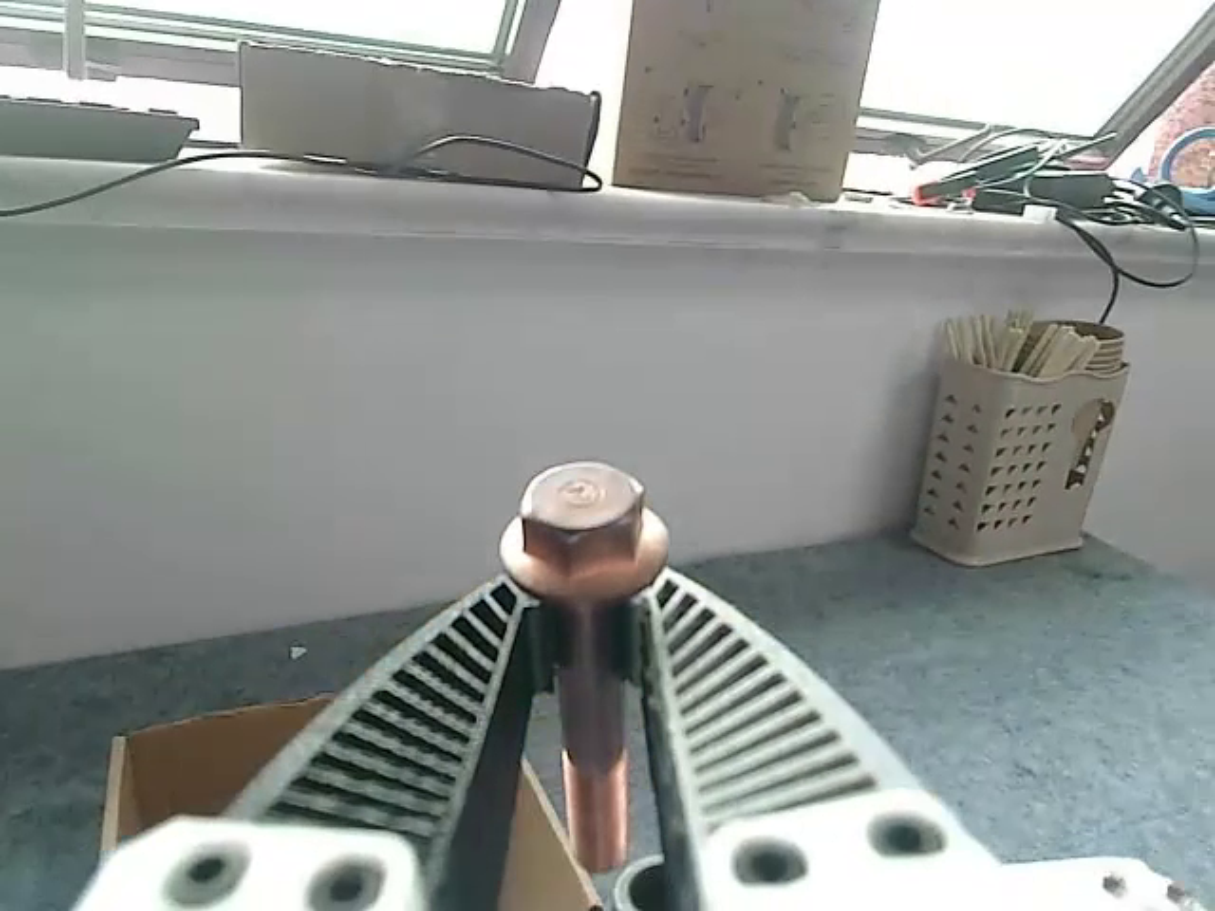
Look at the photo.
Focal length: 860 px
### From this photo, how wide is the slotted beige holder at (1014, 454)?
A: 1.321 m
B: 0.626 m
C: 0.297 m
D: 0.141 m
D: 0.141 m

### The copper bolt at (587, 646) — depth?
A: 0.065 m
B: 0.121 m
B: 0.121 m

